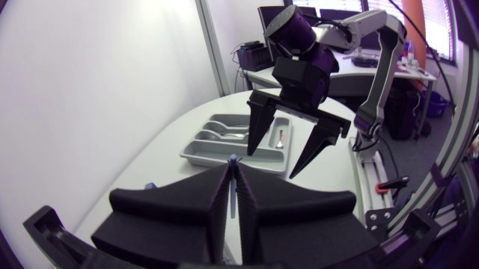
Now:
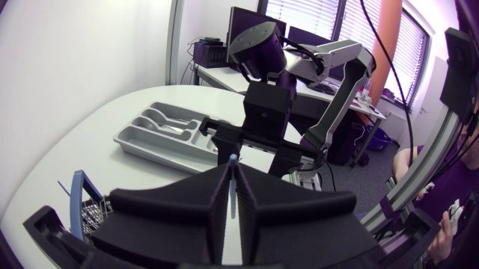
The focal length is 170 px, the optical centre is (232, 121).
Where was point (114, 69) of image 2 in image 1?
[168, 94]
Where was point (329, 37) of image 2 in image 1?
[360, 11]
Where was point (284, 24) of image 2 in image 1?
[313, 8]
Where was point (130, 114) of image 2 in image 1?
[192, 130]
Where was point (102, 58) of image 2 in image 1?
[153, 87]
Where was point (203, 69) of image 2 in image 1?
[252, 74]
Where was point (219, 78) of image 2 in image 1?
[270, 79]
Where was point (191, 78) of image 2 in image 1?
[244, 85]
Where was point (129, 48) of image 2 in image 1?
[175, 72]
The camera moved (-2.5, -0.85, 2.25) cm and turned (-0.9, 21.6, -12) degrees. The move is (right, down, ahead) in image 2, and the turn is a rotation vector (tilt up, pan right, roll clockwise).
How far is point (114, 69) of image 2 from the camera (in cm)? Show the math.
In image 1: (168, 94)
Lens distortion: too large to triangulate
Depth ≈ 72.6 cm
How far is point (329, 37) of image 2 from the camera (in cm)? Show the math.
In image 1: (360, 11)
Lens distortion: too large to triangulate
Depth ≈ 198.5 cm
